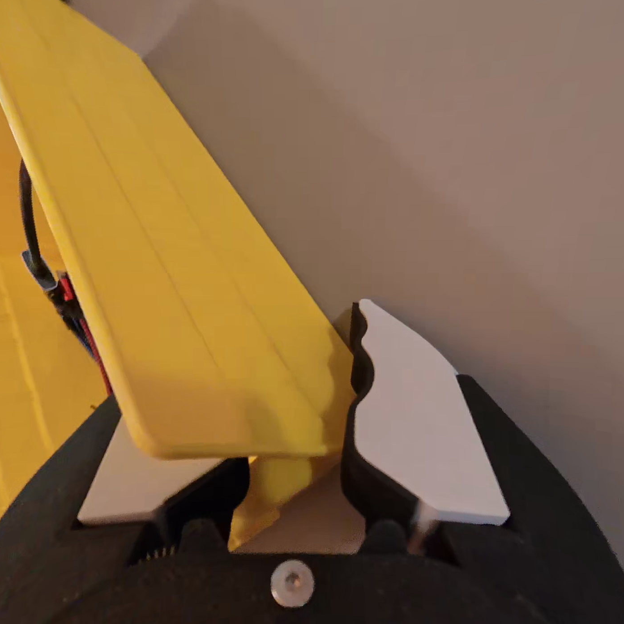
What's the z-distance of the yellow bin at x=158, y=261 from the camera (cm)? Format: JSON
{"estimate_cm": 9.9}
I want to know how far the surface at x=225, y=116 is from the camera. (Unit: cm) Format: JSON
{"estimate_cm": 19.9}
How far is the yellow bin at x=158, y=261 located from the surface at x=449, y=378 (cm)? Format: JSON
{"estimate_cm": 8.3}
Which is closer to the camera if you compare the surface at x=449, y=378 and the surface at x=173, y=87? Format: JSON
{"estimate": "surface at x=449, y=378"}
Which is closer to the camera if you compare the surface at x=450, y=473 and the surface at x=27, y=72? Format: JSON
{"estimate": "surface at x=450, y=473"}
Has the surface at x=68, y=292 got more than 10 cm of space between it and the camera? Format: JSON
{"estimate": true}
